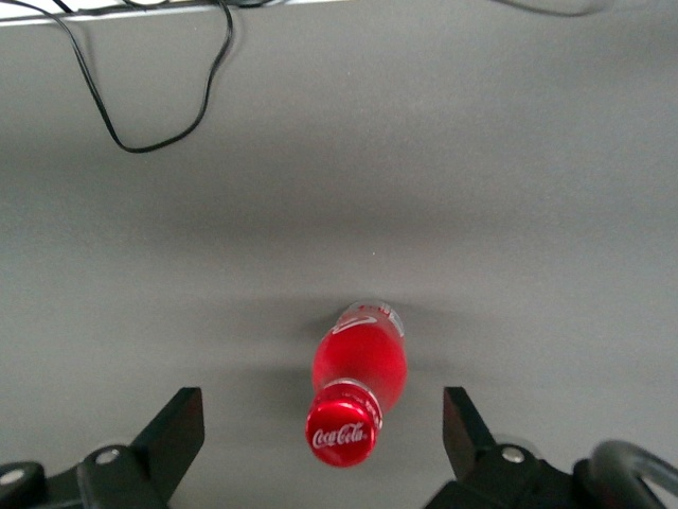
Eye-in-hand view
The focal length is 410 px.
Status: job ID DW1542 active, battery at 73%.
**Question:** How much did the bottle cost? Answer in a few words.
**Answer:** Can't tell from the photo.

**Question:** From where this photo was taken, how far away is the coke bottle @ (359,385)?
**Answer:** 0.162 m

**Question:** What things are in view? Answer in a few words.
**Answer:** A Coca-Cola bottle, black cables, gripper fingers and a grey surface.

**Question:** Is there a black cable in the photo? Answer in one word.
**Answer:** Yes

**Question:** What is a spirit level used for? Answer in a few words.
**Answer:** Checking if a surface is level.

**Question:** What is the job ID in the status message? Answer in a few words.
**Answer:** DW1542

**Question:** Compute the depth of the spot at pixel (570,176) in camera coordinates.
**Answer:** 0.312 m

